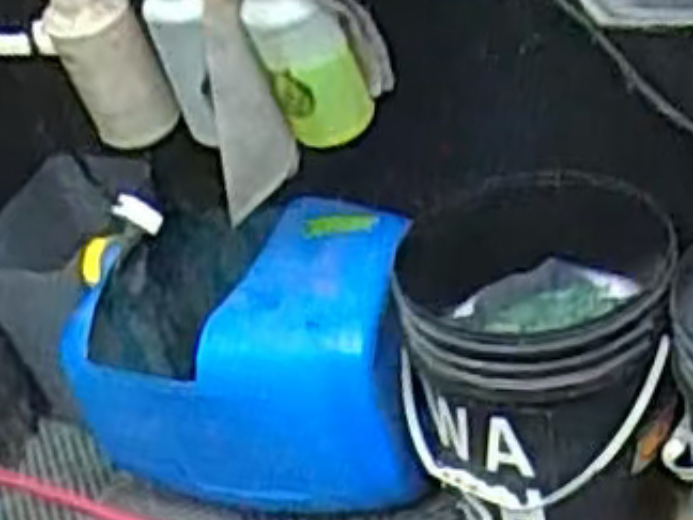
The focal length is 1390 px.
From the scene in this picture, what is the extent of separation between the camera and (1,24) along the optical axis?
1.590 meters

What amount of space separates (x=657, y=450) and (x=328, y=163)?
0.496 meters

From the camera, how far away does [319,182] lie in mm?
1654

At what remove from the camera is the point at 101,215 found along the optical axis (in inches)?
67.05

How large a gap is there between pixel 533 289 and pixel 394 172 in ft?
0.733

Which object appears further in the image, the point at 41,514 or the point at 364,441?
the point at 41,514

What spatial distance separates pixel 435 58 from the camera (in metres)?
1.501

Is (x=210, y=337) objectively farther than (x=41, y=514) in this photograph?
No

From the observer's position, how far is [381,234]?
1.561 m

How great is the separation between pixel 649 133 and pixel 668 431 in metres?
0.319

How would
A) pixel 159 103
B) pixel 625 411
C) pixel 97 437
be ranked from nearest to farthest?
1. pixel 625 411
2. pixel 159 103
3. pixel 97 437

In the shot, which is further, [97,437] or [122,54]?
[97,437]

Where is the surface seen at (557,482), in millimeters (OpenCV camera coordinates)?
(214, 227, 1406)

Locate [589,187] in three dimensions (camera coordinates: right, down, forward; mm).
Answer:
(267, -81, 1522)

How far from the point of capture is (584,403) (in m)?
1.370

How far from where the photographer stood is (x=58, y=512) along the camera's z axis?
1.790 m

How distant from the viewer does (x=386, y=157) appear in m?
1.607

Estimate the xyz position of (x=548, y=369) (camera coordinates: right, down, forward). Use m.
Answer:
(0.200, 0.109, 1.374)

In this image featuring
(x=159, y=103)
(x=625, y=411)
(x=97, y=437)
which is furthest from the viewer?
(x=97, y=437)

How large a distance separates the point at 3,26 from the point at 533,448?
733 mm

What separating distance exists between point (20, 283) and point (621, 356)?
775 mm

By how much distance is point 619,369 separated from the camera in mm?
1347

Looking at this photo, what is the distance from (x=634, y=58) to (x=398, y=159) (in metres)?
0.314
